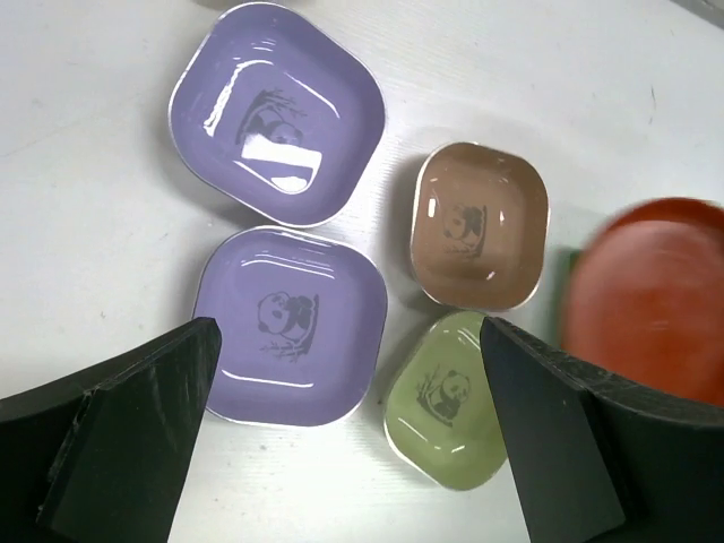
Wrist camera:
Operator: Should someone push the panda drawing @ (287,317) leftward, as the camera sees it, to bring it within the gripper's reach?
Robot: no
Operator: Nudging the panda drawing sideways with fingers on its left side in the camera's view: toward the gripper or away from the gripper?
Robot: toward the gripper
